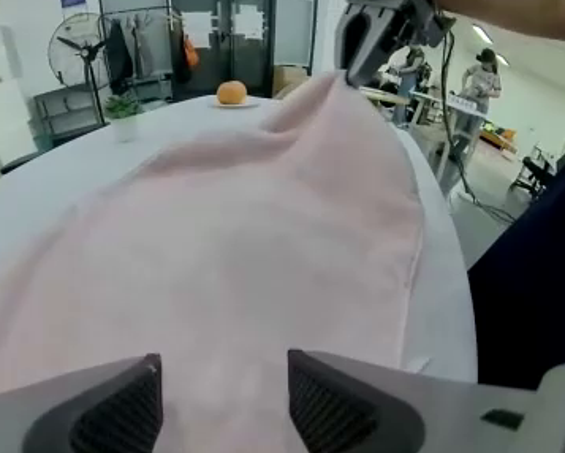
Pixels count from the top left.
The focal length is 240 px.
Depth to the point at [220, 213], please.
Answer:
I'd say 0.230 metres.
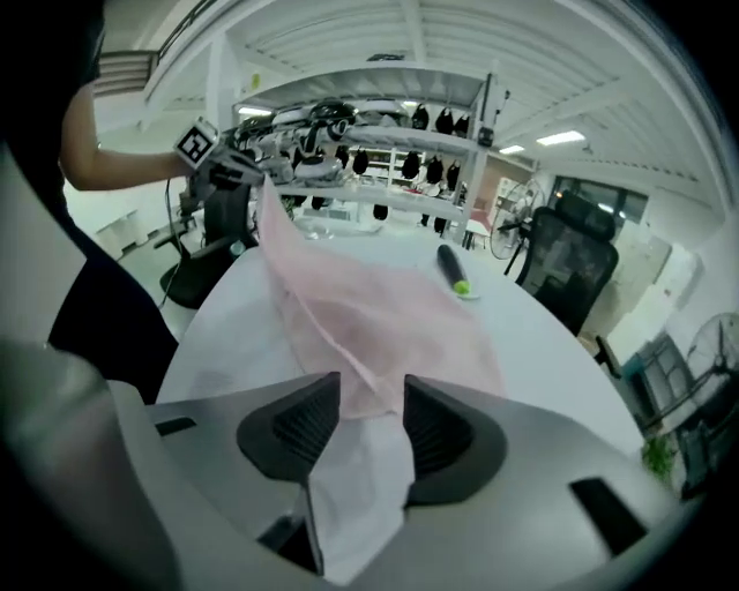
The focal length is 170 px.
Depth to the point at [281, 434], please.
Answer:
I'd say 0.055 metres.
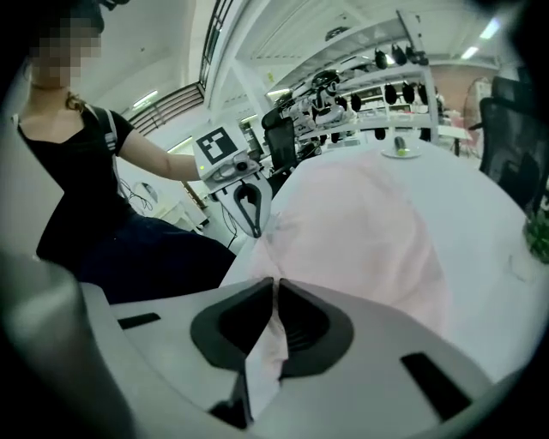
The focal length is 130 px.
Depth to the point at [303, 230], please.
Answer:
I'd say 0.267 metres.
